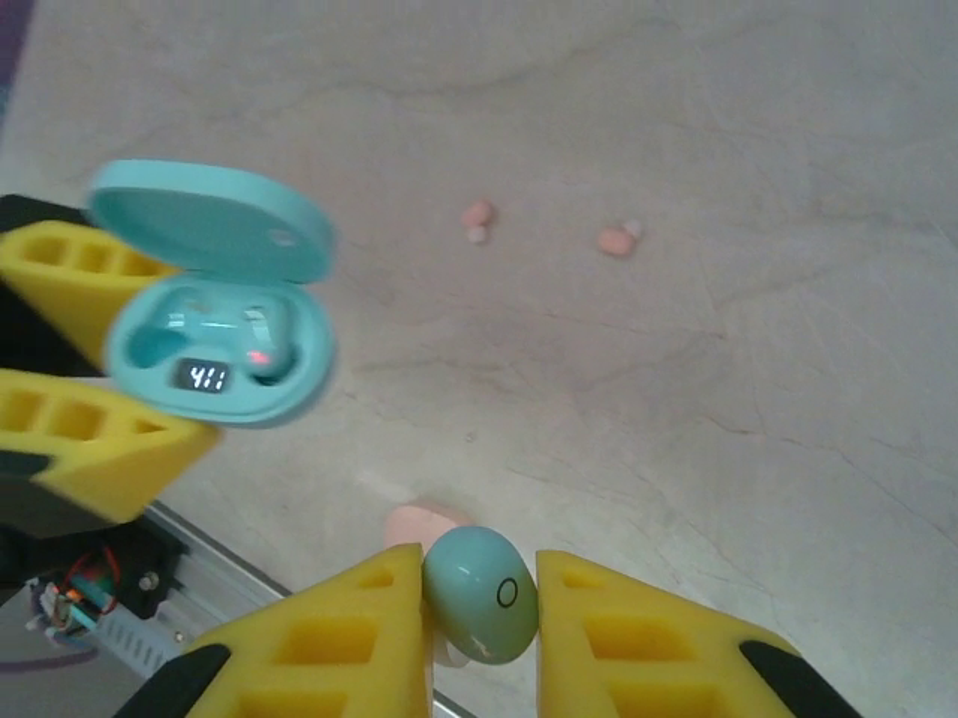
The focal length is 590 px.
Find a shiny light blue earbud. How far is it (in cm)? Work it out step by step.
Position in the image: (481, 591)
Opposite edges: (455, 528), (507, 662)
Apparent span = sqrt((507 - 455)^2 + (662 - 528)^2) = 144 px
Physical span ≈ 2.0 cm
Depth = focal length * physical span / apparent span = 590 * 2.0 / 144 = 8.2 cm
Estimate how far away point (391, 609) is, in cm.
7.1
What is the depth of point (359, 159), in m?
0.405
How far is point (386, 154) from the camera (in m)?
0.398
